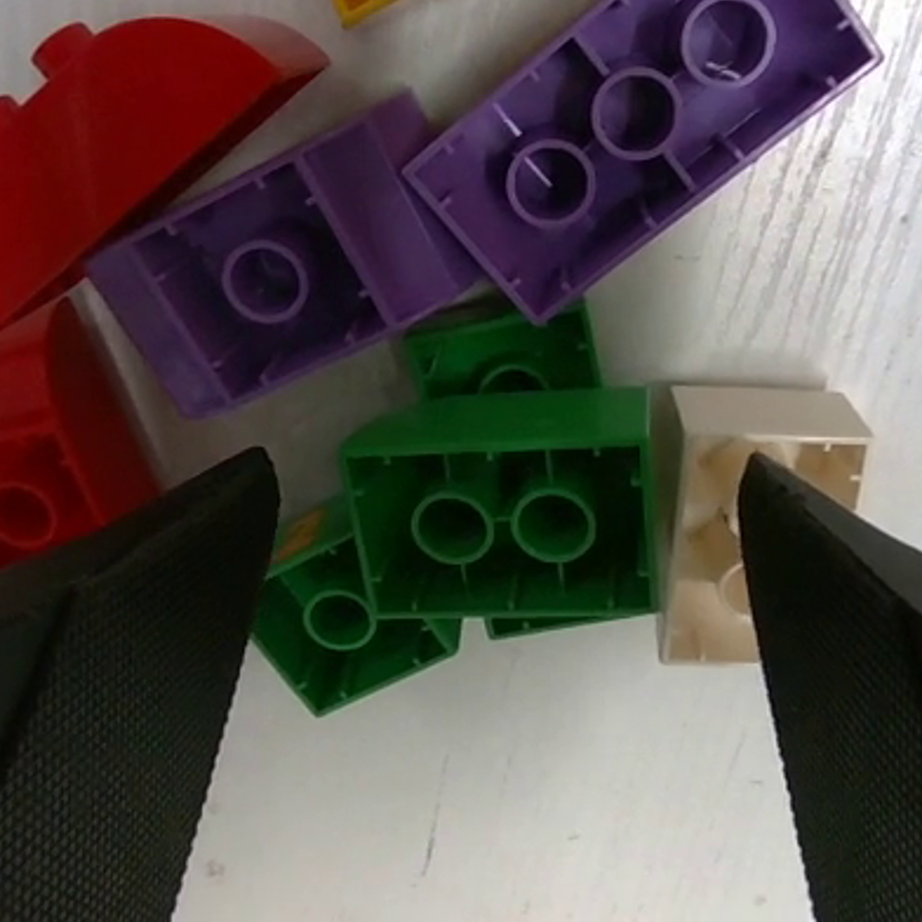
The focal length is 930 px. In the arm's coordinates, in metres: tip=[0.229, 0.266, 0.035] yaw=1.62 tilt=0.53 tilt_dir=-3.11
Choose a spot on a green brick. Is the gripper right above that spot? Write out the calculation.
Green brick: at (495, 528)
Going straight down, the gripper lands at: (502, 473)
Error right in the image ≈ -0.001 m
Error up in the image ≈ -0.006 m
Image right, in the arm's axes = (cos(yaw), sin(yaw)) = (cos(1.62), sin(1.62)) = (-0.049, 0.999)
Image up, in the arm's axes = (-sin(yaw), cos(yaw)) = (-0.999, -0.049)
Move = error right × image right + error up × image up = -0.001 × (-0.049, 0.999) + (-0.006) × (-0.999, -0.049) = (0.006, -0.001) m
New position = tip + move = (0.229, 0.266) + (0.006, -0.001) = (0.235, 0.265) m
Distance to move = √(0.006² + (-0.001)²) = 0.006 m
Lined up (within 0.02 m)? 0.006 < 0.02, so yes
